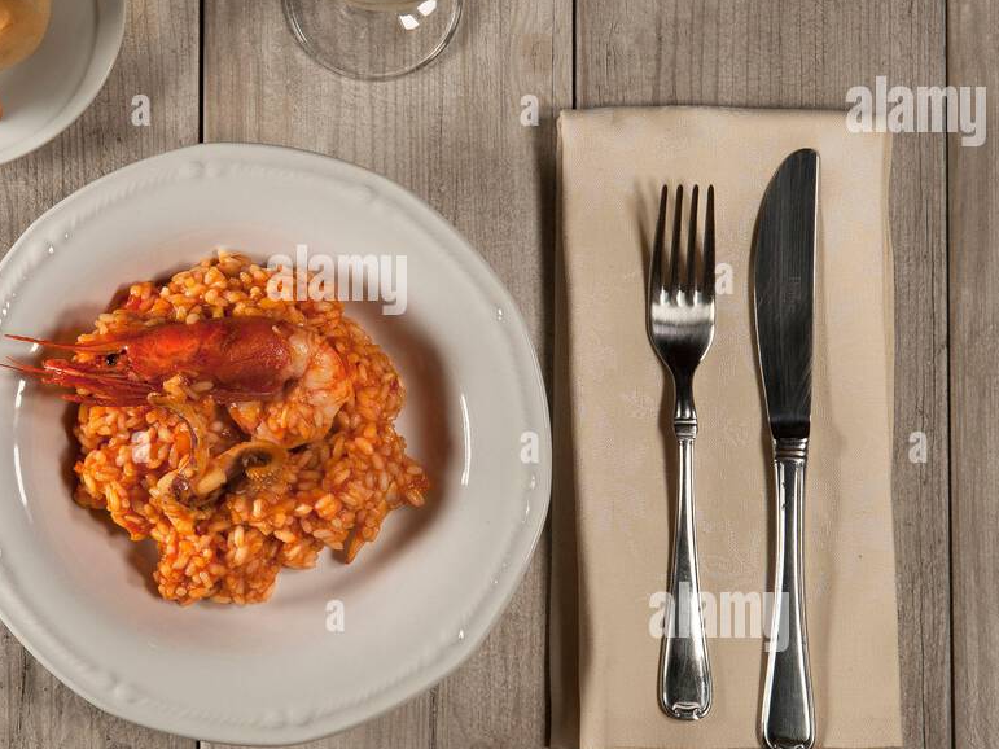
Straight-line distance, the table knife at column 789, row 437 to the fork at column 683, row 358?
~51 millimeters
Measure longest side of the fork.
~208 millimeters
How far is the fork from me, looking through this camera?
~599 millimeters
